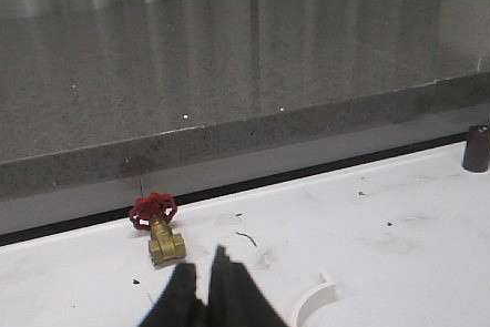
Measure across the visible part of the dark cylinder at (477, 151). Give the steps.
True size ≈ 5.7 cm
Edges: (474, 172), (483, 125)
Size in the image = √((483 − 474)² + (172 − 125)²) = 48 px
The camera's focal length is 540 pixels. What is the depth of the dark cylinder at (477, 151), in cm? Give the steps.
Depth = focal length × true size / size in the image = 540 × 5.7 / 48 = 64.1 cm
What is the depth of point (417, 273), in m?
0.51
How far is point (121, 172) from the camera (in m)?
0.59
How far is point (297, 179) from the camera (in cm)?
67.3
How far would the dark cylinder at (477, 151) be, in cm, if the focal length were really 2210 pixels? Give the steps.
Depth = focal length × true size / size in the image = 2210 × 5.7 / 48 = 262.4 cm
